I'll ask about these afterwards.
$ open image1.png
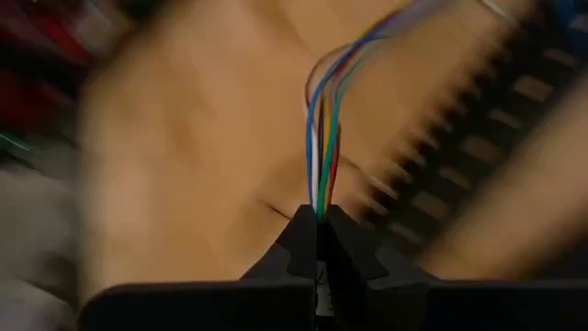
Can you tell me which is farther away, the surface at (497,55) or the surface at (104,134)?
The surface at (104,134)

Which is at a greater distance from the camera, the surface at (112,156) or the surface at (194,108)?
The surface at (112,156)

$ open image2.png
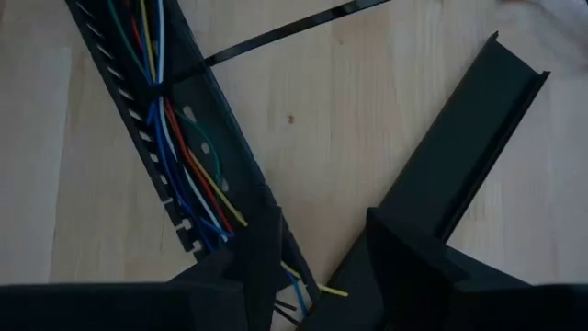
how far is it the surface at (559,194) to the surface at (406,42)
16.4 centimetres

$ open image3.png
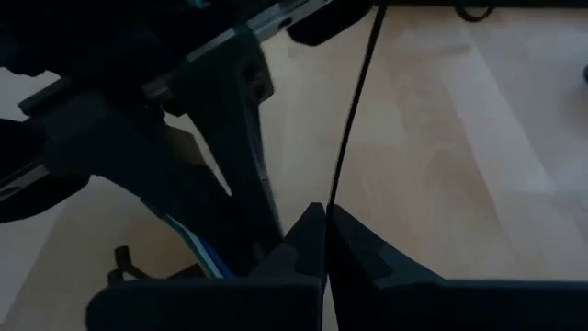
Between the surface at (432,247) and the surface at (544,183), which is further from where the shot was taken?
The surface at (544,183)

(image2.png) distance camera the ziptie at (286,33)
21.0 centimetres

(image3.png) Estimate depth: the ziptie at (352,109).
22.3 centimetres

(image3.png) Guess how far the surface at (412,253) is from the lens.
16.1 centimetres

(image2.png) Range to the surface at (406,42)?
22.0 centimetres

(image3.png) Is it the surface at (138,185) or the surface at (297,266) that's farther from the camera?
The surface at (138,185)

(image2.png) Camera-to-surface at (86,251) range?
18.3 centimetres

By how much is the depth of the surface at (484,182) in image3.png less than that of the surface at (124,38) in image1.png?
31.7 centimetres

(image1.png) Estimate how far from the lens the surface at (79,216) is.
44.4 centimetres

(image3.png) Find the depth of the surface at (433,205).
17.8 centimetres

